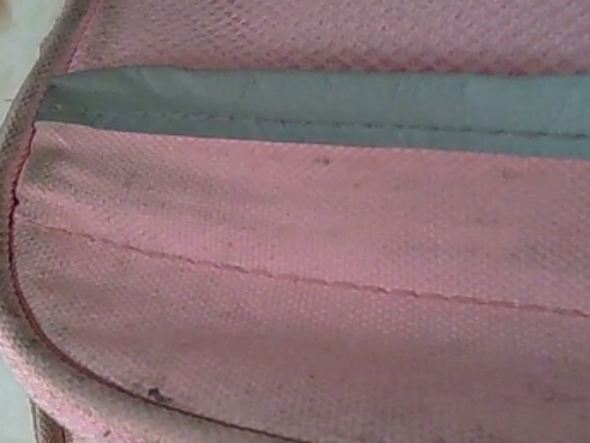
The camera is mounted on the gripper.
[request] Would point column 419, row 291 be more than 40 mm from the camera in this shot?
[reply] yes
[request] Camera-to-point column 141, row 382 range, in mm?
[reply] around 73 mm
[request] Determine whether point column 266, row 275 is located at a distance greater than 200 mm from the camera.
[reply] no
[request] camera to point column 251, row 148 distance pls
In mm, please.
[reply] around 91 mm
[request] What depth would a depth sensor at the camera report for point column 175, row 72, in mm?
[reply] around 101 mm
[request] From the camera, how far is point column 45, row 138, in mm?
[reply] around 99 mm
[request] how far point column 234, row 220 from point column 141, row 382
In mm, please.
[reply] around 25 mm
